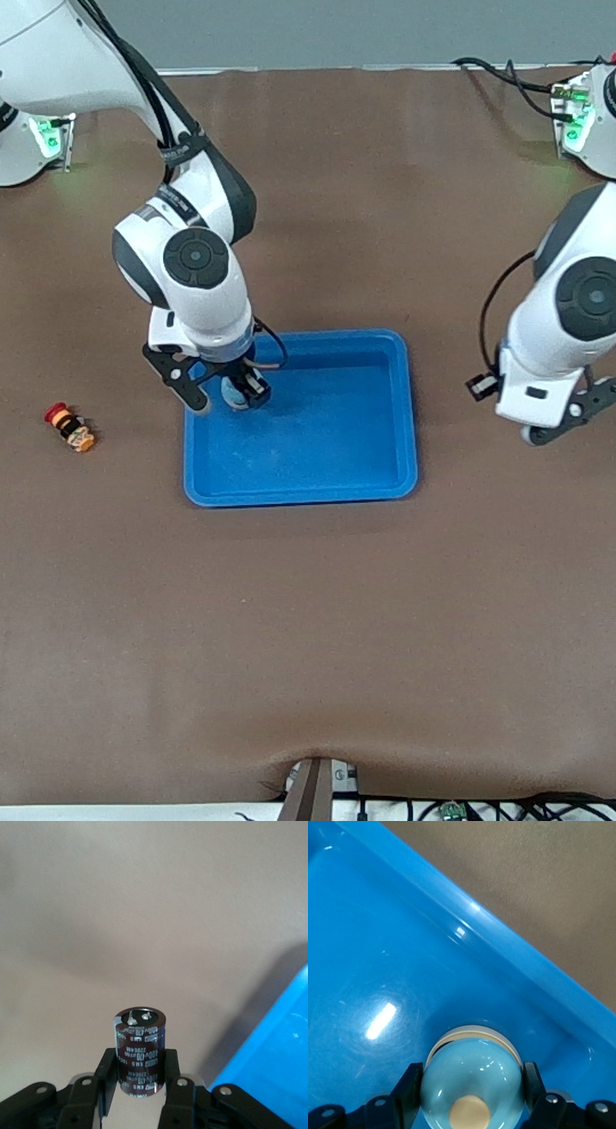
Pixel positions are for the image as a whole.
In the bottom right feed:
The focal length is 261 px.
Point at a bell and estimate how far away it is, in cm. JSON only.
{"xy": [467, 1068], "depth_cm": 12.7}
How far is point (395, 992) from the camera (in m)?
0.165
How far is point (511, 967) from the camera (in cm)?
13.9
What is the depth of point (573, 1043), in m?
0.166
